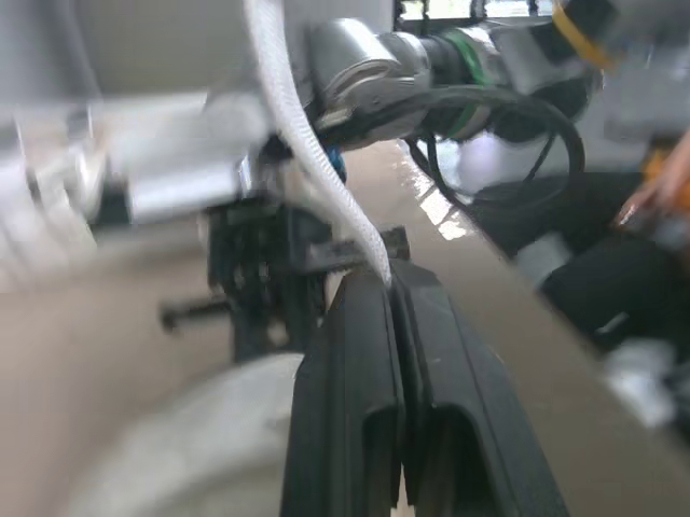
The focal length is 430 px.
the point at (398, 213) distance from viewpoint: 37 cm
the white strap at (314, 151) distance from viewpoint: 7 cm
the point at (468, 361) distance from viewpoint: 6 cm
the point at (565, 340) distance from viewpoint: 24 cm
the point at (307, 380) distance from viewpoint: 6 cm
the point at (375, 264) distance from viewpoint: 8 cm
